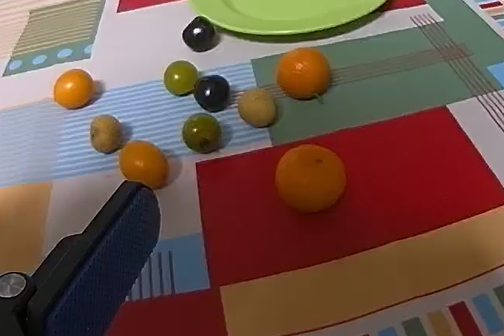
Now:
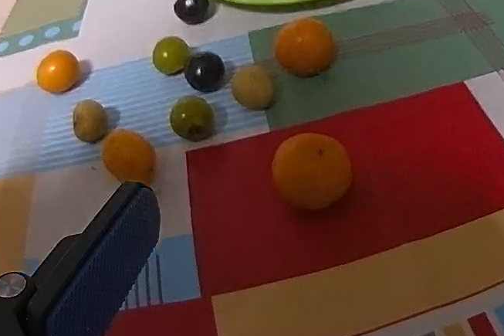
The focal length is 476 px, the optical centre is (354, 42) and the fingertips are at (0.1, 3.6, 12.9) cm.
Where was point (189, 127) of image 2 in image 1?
[199, 141]
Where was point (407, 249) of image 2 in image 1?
[394, 246]
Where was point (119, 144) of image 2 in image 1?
[135, 155]
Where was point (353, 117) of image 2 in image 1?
[347, 135]
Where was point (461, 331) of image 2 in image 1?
[443, 317]
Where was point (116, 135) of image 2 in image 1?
[132, 147]
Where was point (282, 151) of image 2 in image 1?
[284, 160]
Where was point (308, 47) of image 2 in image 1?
[306, 73]
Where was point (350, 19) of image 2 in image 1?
[345, 49]
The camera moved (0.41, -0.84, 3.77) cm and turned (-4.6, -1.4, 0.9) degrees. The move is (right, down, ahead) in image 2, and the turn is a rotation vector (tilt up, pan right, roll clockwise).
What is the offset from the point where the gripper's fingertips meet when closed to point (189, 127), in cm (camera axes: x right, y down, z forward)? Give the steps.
Same point in image 1: (199, 141)
Lens distortion: small
With the camera's turn undone = (199, 141) rotated by (4.6, 1.4, -0.9) degrees = (215, 103)
Disparity in x = 215 − 189 = 26 px
Pixels from centre = 215 − 354 = -139 px
Depth = (focal length × move right − pixels from centre × move ahead) ÷ disparity = (476 × 0.41 − (-139) × 3.77) ÷ 26 = (195.16 − (-524.03)) ÷ 26 = 719.19 ÷ 26 = 27.7 cm
Right of the camera ≈ -10.2 cm
Down from the camera ≈ 5.2 cm
Offset = (right, down, depth) − fingertips = (-10.2, 5.2, 27.7) − (0.1, 3.6, 12.9) = (-10.3, 1.6, 14.8) cm
Between the fingers? no
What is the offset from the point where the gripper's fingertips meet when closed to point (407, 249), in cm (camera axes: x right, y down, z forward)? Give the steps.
Same point in image 1: (394, 246)
Lens distortion: significant, but it mostly cancels in the depth
With the camera's turn undone = (394, 246) rotated by (4.6, 1.4, -0.9) degrees = (407, 202)
Disparity in y = 202 − 249 = -47 px
Pixels from centre = 202 − 42 = 160 px
Depth = (focal length × move down − pixels from centre × move ahead) ÷ disparity = (476 × (-0.84) − 160 × 3.77) ÷ (-47) = (-399.84 − 603.2) ÷ (-47) = -1003.04 ÷ (-47) = 21.3 cm
Right of the camera ≈ 2.6 cm
Down from the camera ≈ 10.0 cm
Offset = (right, down, depth) − fingertips = (2.6, 10.0, 21.3) − (0.1, 3.6, 12.9) = (2.5, 6.4, 8.4) cm
Between the fingers? no
